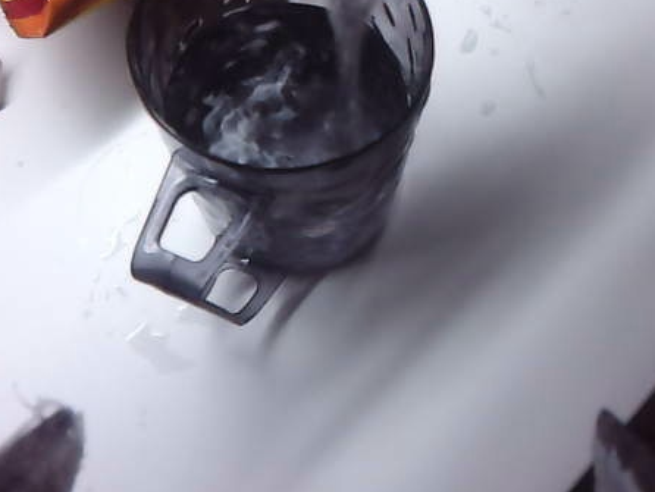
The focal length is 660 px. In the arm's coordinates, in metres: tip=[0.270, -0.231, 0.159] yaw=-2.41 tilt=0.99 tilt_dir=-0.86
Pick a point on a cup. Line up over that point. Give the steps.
Cup: at (282, 222)
Spot straight below the gripper: (343, 482)
Offset right in the picture ≈ -0.019 m
Offset up in the picture ≈ 0.060 m
Picture right, in the arm's axes = (cos(yaw), sin(yaw)) = (cos(-2.41), sin(-2.41)) = (-0.744, -0.668)
Picture up, in the arm's axes = (-sin(yaw), cos(yaw)) = (0.668, -0.744)
Move = offset right · picture right + offset up · picture up = -0.019 · (-0.744, -0.668) + 0.060 · (0.668, -0.744) = (0.054, -0.032) m
New position = tip + move = (0.270, -0.231) + (0.054, -0.032) = (0.324, -0.263) m
Length of the move = √(0.054² + (-0.032)²) = 0.063 m
Lined up before the move (within 0.02 m)? 0.063 ≥ 0.02, so no
